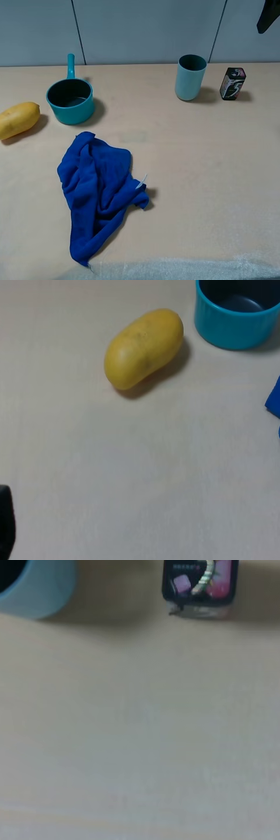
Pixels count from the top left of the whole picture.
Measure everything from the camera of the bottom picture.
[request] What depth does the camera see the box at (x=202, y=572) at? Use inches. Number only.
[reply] 10.5
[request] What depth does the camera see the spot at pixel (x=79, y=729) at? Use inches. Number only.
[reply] 14.4
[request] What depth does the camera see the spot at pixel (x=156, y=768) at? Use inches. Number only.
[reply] 14.2
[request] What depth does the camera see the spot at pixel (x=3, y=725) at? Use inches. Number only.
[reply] 14.7
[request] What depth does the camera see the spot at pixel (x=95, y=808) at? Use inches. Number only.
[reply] 14.5
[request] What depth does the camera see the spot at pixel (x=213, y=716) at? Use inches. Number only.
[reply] 13.9
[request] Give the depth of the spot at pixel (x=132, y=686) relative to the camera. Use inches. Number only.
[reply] 14.1
